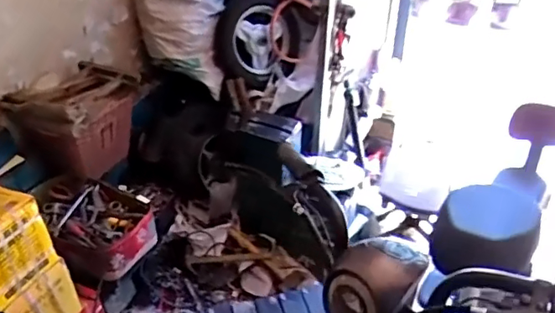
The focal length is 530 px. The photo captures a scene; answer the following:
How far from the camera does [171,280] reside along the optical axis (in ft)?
6.078

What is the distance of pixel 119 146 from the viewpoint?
1994 mm

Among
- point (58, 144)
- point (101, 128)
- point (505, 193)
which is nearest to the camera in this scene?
point (505, 193)

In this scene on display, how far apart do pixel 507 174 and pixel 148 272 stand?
1.204 metres

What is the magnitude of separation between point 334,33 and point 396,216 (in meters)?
0.772

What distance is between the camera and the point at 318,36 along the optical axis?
1.892 m

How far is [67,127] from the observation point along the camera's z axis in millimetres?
1538

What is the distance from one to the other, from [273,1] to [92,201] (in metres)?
1.231

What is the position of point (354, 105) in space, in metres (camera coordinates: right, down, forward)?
(0.322, -0.215, 2.248)

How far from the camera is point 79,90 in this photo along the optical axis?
1.843 m

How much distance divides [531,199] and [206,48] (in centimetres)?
127.0

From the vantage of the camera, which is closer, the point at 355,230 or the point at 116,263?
the point at 116,263

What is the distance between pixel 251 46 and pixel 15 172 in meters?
1.040

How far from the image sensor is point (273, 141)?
182.3cm

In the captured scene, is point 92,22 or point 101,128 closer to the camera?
point 101,128

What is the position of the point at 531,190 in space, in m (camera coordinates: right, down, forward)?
(0.655, 0.089, 1.396)

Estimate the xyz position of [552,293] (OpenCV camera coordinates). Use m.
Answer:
(0.299, 0.149, 0.588)

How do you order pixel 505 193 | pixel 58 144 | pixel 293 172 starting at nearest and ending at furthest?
pixel 293 172 → pixel 505 193 → pixel 58 144

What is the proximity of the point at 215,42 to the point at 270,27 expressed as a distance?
0.836 feet

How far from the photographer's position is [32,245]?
119.4 centimetres

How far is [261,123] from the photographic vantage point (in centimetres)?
190.1

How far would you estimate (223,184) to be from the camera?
2120 mm
